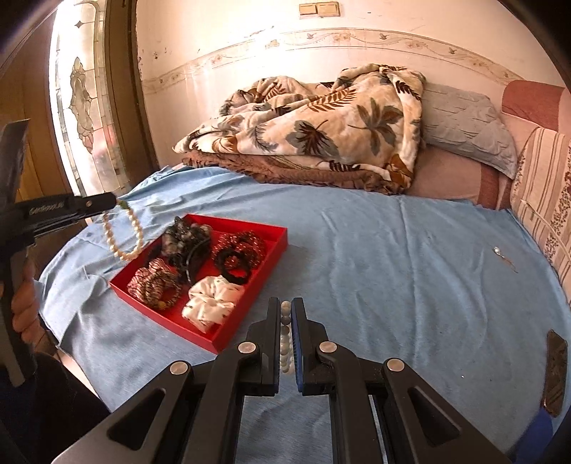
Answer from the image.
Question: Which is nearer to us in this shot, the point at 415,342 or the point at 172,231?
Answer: point at 415,342

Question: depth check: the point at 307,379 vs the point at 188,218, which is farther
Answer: point at 188,218

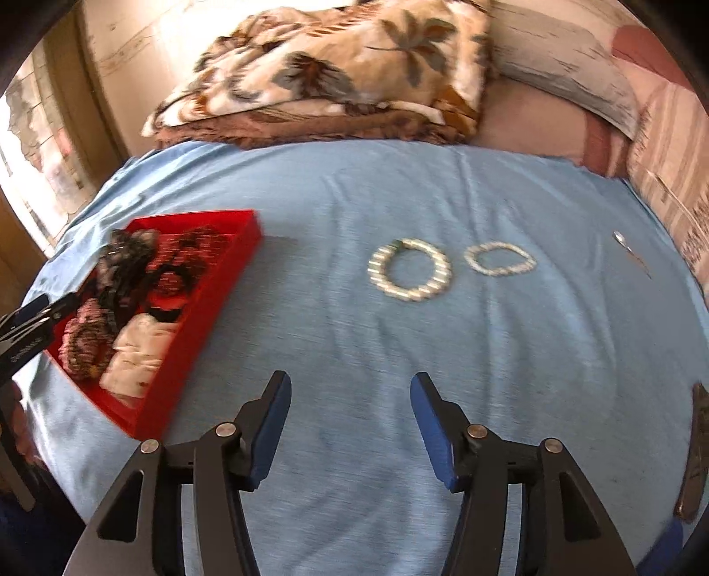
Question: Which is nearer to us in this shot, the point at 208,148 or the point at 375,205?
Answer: point at 375,205

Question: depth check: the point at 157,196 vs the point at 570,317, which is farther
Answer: point at 157,196

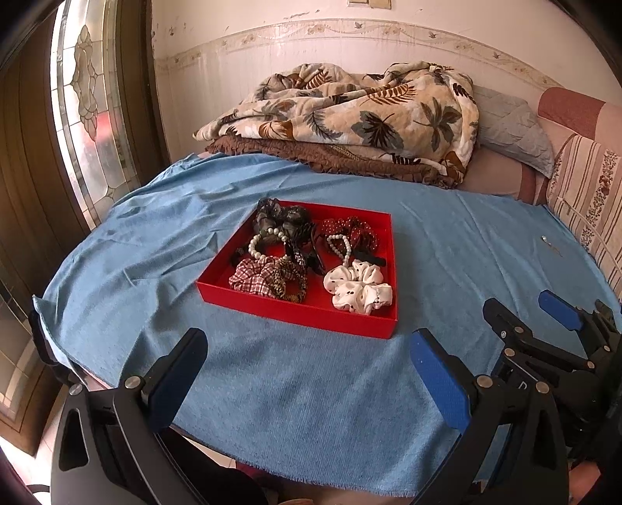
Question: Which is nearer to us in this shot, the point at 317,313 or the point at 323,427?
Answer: point at 323,427

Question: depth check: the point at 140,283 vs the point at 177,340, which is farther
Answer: point at 140,283

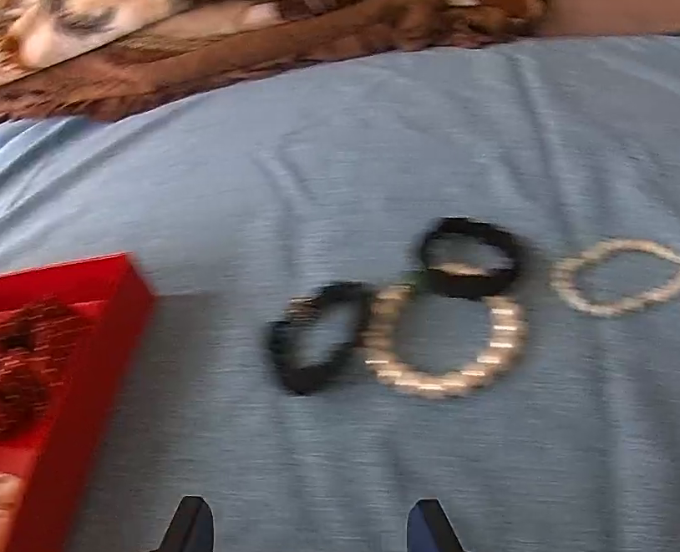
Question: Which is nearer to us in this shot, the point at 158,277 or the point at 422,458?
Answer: point at 422,458

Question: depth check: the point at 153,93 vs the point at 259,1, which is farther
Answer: point at 153,93

